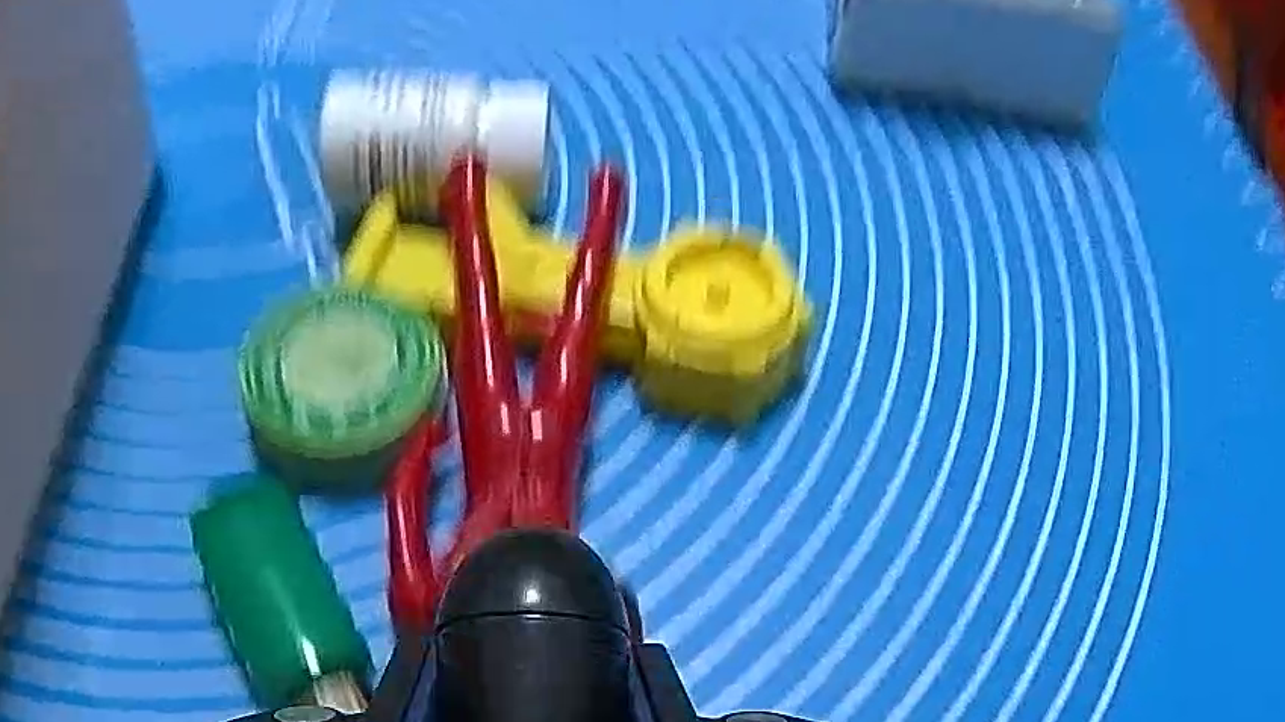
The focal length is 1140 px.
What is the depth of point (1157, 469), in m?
0.27
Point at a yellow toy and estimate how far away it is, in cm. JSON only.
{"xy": [706, 312], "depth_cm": 27.2}
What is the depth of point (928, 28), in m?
0.32
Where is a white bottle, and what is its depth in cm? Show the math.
Pixel: (394, 127)
Edges: (319, 144), (546, 140)
Span in the image = √((546 - 319)² + (144 - 140)²) = 227 px
Physical span ≈ 6.1 cm
Distance from the camera = focal length · physical span / span in the image = 1140 · 6.1 / 227 = 30.6 cm
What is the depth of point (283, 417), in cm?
26.0
